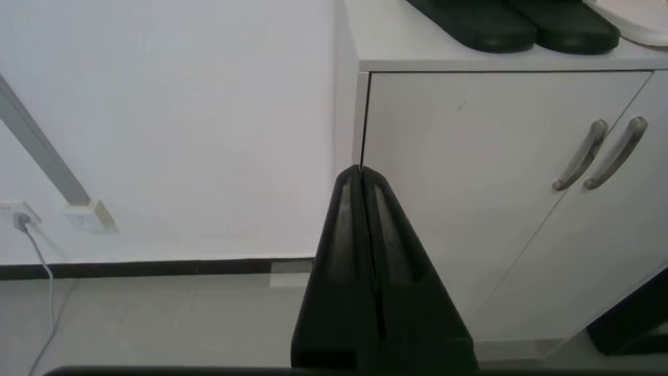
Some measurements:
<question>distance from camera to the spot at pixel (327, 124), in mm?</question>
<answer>593 millimeters</answer>
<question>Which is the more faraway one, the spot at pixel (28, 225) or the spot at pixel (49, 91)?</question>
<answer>The spot at pixel (28, 225)</answer>
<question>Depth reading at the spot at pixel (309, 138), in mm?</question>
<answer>613 millimeters</answer>
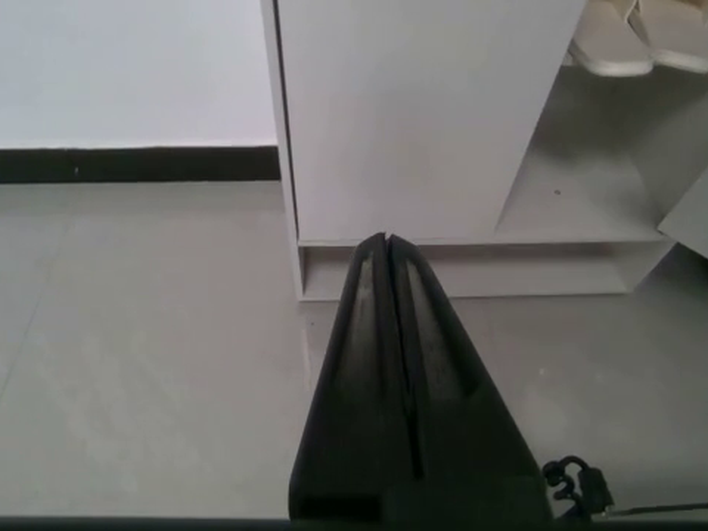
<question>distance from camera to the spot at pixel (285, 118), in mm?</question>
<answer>412 millimeters</answer>
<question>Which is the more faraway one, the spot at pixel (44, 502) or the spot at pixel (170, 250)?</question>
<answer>The spot at pixel (170, 250)</answer>
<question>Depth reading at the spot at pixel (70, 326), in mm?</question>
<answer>617 millimeters</answer>
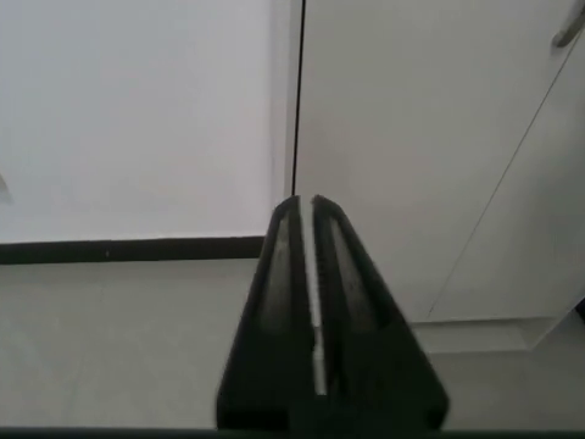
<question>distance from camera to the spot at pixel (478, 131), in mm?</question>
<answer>393 millimeters</answer>
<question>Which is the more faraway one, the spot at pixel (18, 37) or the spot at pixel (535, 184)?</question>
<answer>The spot at pixel (18, 37)</answer>
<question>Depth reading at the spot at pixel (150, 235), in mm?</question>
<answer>799 millimeters</answer>
